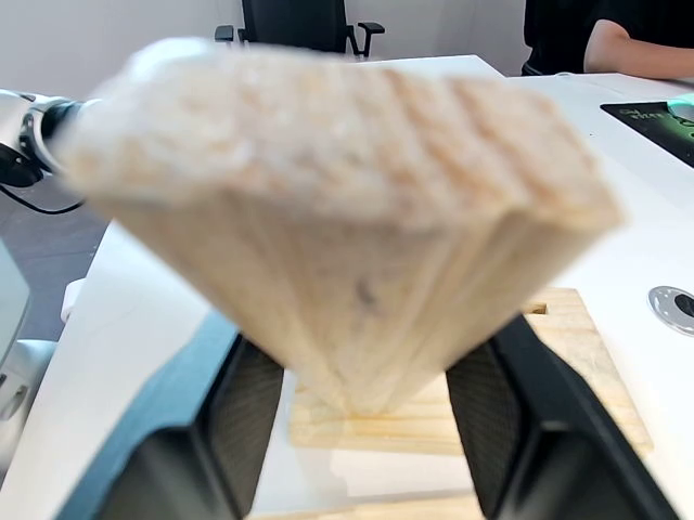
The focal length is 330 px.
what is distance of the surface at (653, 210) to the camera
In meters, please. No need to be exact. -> Close to 0.38m.
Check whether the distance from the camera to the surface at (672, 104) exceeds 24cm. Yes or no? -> Yes
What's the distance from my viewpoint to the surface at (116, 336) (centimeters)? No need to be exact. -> Depth: 29cm.
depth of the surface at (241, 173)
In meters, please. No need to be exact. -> Somewhere near 0.04m.
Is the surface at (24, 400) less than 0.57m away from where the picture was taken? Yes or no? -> Yes
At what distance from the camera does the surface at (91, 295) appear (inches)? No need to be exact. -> Looks like 12in.
